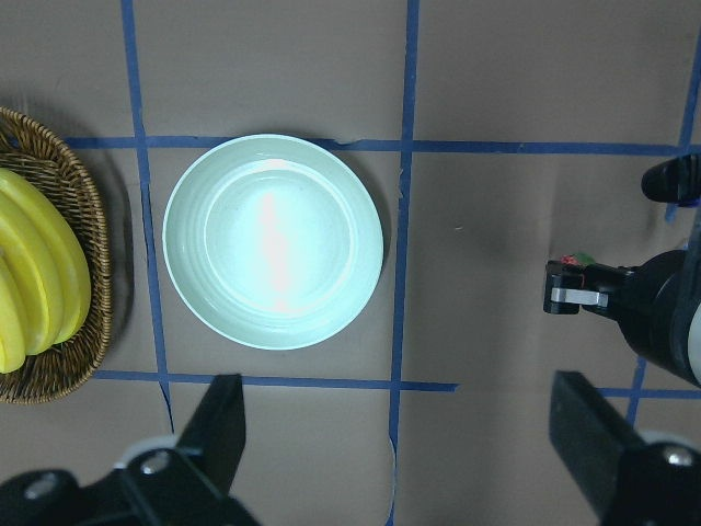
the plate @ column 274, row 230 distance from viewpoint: 47.0 cm.
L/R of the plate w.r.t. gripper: Left.
